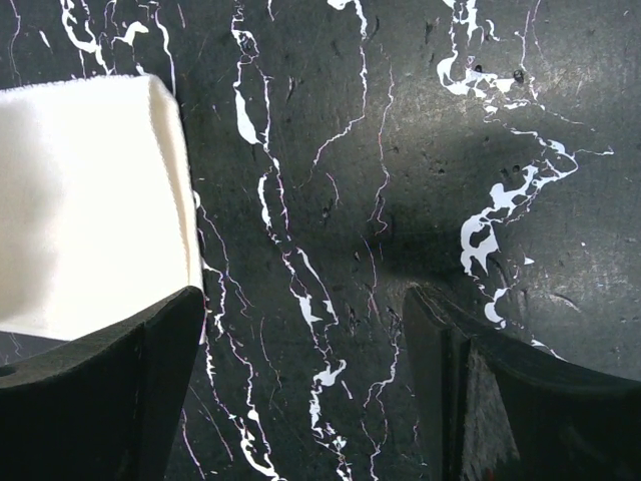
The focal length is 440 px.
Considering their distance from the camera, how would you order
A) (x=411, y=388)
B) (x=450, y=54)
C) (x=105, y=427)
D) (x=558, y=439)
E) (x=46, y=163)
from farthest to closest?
(x=46, y=163) > (x=411, y=388) > (x=450, y=54) > (x=105, y=427) > (x=558, y=439)

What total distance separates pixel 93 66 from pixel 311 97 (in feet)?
0.424

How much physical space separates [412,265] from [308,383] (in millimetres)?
90

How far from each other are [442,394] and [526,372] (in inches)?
1.39

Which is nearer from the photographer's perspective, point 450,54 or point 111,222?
point 450,54

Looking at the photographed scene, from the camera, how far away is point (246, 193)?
0.225m

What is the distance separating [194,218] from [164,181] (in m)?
0.025

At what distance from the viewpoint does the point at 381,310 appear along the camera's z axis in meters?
0.215

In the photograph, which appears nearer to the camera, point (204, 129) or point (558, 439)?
point (558, 439)

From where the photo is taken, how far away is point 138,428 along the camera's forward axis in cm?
9.6

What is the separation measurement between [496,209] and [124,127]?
18.9 cm

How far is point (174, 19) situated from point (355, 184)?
0.123 metres

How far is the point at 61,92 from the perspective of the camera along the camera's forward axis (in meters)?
0.232

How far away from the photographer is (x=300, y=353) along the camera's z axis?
0.771ft

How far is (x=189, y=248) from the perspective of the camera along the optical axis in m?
0.241

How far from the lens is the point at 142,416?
0.322 ft

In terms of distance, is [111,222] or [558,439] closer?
[558,439]

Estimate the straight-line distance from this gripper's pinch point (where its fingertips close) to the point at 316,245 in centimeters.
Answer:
7.1

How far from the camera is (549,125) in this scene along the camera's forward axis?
17.3cm

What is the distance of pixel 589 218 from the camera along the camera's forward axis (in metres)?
0.176

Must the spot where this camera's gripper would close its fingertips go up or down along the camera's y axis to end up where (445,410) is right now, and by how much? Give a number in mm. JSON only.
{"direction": "down", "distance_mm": 22}

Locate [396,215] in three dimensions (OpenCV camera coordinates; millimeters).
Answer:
(35, -11, 202)

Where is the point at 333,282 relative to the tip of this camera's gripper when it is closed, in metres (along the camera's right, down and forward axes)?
(0.013, 0.002, 0.070)

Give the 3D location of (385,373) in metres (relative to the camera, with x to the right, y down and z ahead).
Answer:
(0.033, 0.068, 0.221)

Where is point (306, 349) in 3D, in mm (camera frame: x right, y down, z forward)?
(-7, 58, 233)

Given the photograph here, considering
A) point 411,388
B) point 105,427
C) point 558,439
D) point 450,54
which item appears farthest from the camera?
point 411,388

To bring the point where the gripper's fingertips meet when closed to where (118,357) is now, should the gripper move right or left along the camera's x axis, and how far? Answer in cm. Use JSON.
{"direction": "left", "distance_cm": 3.5}
